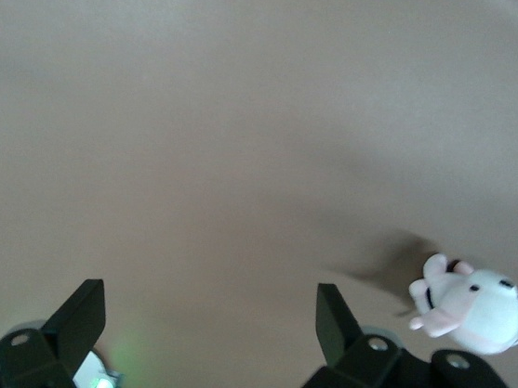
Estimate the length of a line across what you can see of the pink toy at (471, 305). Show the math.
Physical size ~ 12.3 cm
Endpoints: (458, 341), (485, 269)
Apparent size = sqrt((485 - 458)**2 + (341 - 269)**2) = 77 px
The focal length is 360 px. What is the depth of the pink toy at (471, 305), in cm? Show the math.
Depth = focal length * physical size / apparent size = 360 * 12.3 / 77 = 57.5 cm
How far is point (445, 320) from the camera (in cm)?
56.6
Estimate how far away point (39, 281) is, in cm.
64.4
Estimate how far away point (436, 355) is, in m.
0.10
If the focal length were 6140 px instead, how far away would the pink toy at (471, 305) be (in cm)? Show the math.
Depth = focal length * physical size / apparent size = 6140 * 12.3 / 77 = 980.8 cm
